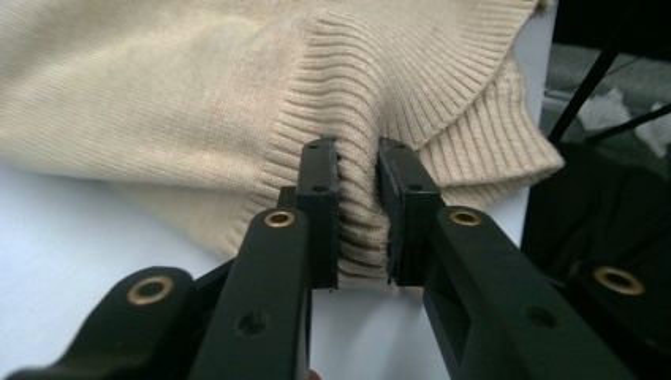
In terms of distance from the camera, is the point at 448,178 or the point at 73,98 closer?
the point at 448,178

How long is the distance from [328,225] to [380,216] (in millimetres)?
22

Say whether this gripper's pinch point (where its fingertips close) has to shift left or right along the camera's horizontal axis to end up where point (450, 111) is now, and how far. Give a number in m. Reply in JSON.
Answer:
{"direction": "right", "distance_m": 0.037}

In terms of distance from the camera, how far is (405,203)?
79mm

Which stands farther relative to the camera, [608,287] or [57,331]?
[57,331]

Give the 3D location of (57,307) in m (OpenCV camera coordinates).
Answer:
(-0.107, 0.045, 0.131)

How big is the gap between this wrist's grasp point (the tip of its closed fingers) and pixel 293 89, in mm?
36

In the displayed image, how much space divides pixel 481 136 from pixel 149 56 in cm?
15.2

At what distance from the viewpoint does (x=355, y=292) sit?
13.2 centimetres

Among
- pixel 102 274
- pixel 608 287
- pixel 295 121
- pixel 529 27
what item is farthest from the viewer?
pixel 529 27

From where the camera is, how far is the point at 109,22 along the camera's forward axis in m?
0.174

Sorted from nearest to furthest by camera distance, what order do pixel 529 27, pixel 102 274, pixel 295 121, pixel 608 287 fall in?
1. pixel 608 287
2. pixel 295 121
3. pixel 102 274
4. pixel 529 27

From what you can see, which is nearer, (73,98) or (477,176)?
(477,176)

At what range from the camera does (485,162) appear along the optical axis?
0.118m

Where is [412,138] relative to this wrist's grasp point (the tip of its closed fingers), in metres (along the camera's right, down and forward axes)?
(0.023, -0.014, 0.015)

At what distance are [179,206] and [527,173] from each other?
0.129m

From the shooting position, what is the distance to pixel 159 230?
0.144m

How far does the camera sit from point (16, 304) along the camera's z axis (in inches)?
5.20

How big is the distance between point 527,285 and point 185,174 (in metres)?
0.117

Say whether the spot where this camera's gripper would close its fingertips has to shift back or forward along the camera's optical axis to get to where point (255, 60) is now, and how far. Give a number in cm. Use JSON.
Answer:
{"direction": "forward", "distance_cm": 2.2}

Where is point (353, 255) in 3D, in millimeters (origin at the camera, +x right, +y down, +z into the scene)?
(5, 18, 97)

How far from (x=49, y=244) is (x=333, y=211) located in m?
0.140

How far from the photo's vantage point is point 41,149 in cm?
14.6

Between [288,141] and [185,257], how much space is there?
66 millimetres

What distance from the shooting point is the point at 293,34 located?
124 mm

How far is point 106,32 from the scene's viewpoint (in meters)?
0.174

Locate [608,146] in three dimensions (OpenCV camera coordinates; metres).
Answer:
(0.684, -0.111, 0.855)
